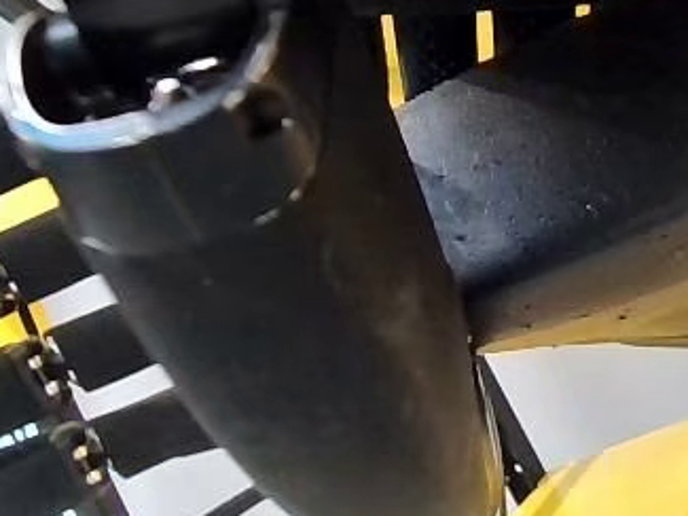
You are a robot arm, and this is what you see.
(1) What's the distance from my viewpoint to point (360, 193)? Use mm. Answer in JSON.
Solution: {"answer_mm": 60}
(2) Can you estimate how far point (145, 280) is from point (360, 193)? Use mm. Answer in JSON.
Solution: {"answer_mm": 21}
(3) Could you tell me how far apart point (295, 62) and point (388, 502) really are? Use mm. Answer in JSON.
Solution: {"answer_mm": 56}
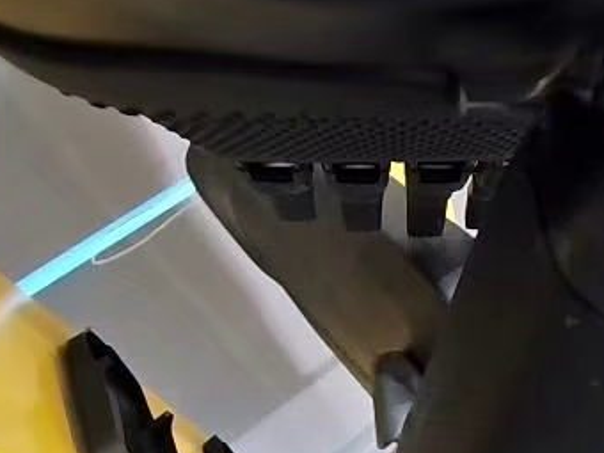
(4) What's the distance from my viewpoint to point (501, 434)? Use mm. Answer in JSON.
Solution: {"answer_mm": 65}
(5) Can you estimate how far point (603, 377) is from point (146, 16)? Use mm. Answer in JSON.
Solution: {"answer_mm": 62}
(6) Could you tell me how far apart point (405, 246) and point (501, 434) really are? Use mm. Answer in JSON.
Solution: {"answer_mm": 116}
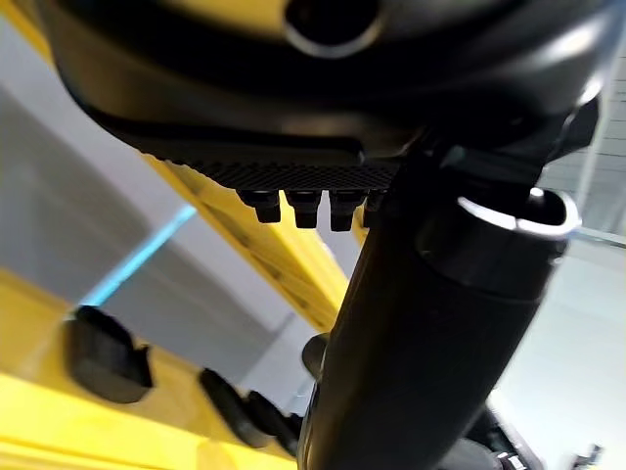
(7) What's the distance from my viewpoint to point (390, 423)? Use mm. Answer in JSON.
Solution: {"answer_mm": 76}
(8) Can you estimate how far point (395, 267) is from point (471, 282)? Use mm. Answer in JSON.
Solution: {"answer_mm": 15}
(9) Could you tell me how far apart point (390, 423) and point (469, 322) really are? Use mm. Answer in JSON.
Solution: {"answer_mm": 35}
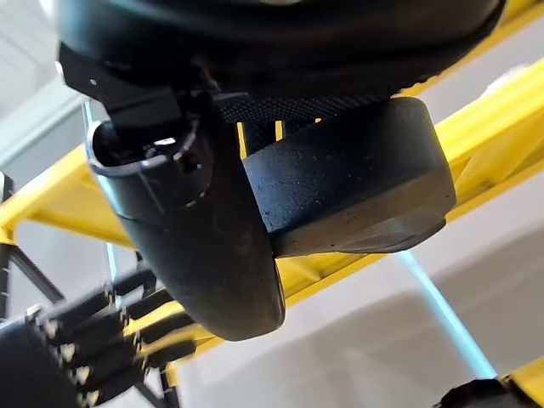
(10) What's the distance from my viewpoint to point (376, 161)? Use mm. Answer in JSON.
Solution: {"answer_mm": 71}
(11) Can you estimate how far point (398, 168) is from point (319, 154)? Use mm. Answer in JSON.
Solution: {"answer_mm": 22}
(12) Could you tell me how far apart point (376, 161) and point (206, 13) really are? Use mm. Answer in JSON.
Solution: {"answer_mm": 53}
